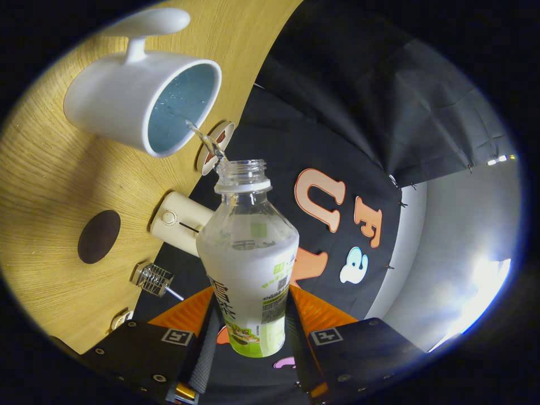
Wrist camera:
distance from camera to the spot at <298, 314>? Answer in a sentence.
It's roughly 8.9 cm from the lens.

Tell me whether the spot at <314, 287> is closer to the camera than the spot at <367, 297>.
yep

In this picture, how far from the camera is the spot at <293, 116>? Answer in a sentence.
It's 92.3 cm away.

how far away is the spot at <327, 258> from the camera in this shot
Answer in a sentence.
I'd estimate 81.4 cm.

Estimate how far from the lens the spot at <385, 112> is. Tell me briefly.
Approximately 77.7 cm.

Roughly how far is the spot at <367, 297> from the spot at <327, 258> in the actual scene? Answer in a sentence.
It comes to 60.1 cm.

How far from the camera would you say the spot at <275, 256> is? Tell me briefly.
7.9 cm.

